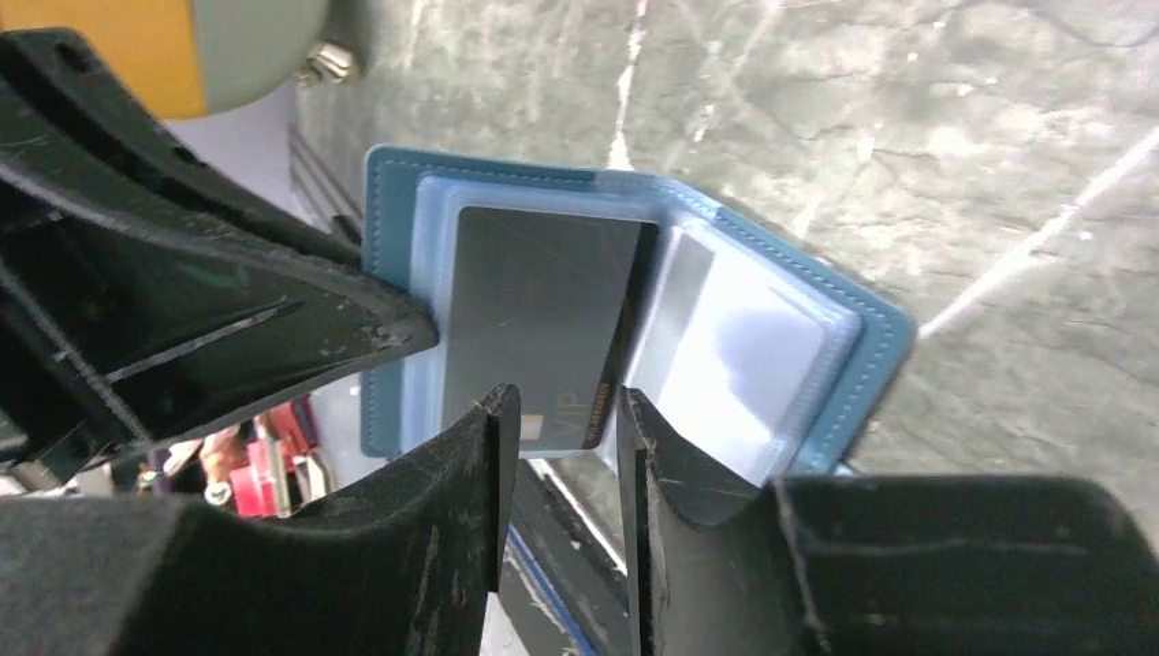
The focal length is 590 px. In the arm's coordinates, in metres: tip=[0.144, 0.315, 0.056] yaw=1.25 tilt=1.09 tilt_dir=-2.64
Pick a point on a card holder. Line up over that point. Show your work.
Card holder: pixel (597, 280)
Going straight down, the gripper lands at: (690, 369)
Offset right in the picture ≈ -0.015 m
Offset up in the picture ≈ 0.027 m
Picture right, in the arm's axes = (cos(yaw), sin(yaw)) = (cos(1.25), sin(1.25)) = (0.315, 0.949)
Picture up, in the arm's axes = (-sin(yaw), cos(yaw)) = (-0.949, 0.315)
Move = offset right · picture right + offset up · picture up = -0.015 · (0.315, 0.949) + 0.027 · (-0.949, 0.315) = (-0.030, -0.006) m
Goal = tip + move = (0.144, 0.315) + (-0.030, -0.006) = (0.114, 0.309) m
Length of the move = √((-0.030)² + (-0.006)²) = 0.031 m
Already lined up (within 0.02 m)? 0.031 ≥ 0.02, so no
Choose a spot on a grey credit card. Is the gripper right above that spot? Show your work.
Grey credit card: pixel (548, 267)
Going straight down, the gripper lands at: (690, 369)
Offset right in the picture ≈ -0.019 m
Offset up in the picture ≈ 0.031 m
Picture right, in the arm's axes = (cos(yaw), sin(yaw)) = (cos(1.25), sin(1.25)) = (0.315, 0.949)
Picture up, in the arm's axes = (-sin(yaw), cos(yaw)) = (-0.949, 0.315)
Move = offset right · picture right + offset up · picture up = -0.019 · (0.315, 0.949) + 0.031 · (-0.949, 0.315) = (-0.035, -0.008) m
Goal = tip + move = (0.144, 0.315) + (-0.035, -0.008) = (0.109, 0.307) m
Length of the move = √((-0.035)² + (-0.008)²) = 0.036 m
Lined up (within 0.02 m)? 0.036 ≥ 0.02, so no
